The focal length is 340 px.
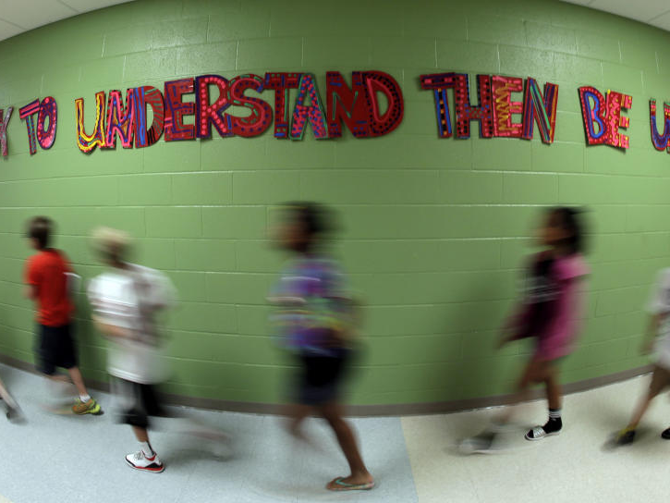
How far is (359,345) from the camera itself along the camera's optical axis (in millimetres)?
1567

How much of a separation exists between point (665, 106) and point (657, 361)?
217 centimetres

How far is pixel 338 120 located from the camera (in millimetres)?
2116

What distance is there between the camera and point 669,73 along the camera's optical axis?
97.4 inches

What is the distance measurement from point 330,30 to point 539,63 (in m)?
1.44

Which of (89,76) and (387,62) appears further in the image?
(89,76)

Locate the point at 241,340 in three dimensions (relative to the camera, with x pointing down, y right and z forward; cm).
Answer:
(61, -61, 237)

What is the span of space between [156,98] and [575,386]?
11.9 feet

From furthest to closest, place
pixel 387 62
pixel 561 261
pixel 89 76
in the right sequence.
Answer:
pixel 89 76 → pixel 387 62 → pixel 561 261

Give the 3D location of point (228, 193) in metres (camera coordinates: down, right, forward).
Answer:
(-0.38, -0.68, 2.31)

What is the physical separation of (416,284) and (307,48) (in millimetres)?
1660

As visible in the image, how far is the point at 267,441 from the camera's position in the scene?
2.07 meters

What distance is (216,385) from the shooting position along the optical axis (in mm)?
2428

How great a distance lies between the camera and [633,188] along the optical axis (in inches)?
92.3

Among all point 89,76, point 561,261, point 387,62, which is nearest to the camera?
point 561,261

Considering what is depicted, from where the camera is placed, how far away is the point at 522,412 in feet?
6.91

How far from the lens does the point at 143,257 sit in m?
2.54

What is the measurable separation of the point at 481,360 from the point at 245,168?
2.04 metres

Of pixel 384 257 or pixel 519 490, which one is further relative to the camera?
pixel 384 257

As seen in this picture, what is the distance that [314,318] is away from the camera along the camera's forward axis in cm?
146

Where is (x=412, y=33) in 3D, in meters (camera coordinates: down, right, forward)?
(-1.39, 0.51, 2.10)

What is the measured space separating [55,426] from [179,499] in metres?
1.21
